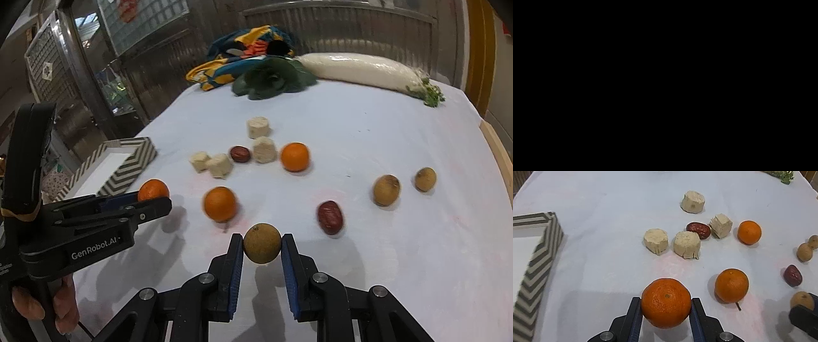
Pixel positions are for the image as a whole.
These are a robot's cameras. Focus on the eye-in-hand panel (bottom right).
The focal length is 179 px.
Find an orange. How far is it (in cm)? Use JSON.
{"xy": [666, 306], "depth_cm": 10.4}
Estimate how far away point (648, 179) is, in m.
0.290
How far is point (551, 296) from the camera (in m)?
0.151
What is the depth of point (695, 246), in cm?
18.2
